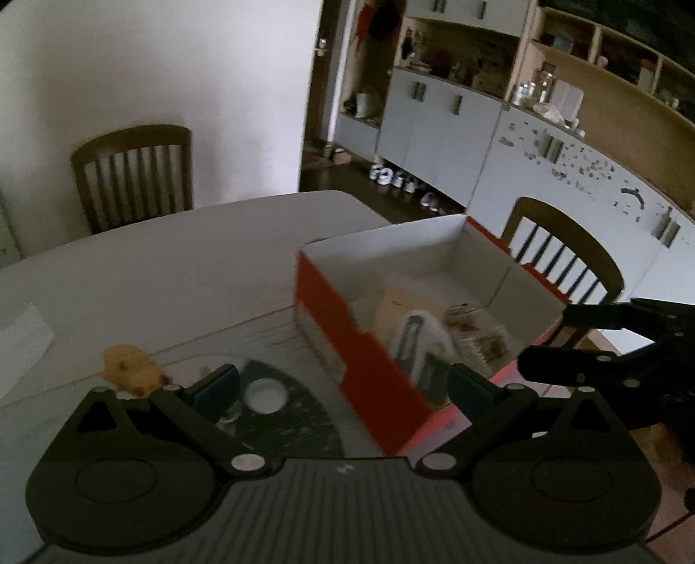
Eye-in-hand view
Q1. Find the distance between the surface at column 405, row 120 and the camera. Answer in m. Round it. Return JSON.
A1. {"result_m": 2.22}

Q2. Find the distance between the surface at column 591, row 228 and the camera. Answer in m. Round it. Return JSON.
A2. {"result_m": 1.39}

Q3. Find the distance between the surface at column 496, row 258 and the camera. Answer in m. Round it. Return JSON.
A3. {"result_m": 0.43}

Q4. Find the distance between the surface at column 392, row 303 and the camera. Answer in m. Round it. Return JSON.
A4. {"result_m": 0.37}

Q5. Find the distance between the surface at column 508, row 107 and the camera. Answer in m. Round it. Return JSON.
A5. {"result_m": 1.55}

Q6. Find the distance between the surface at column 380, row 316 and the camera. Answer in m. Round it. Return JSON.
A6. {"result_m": 0.36}

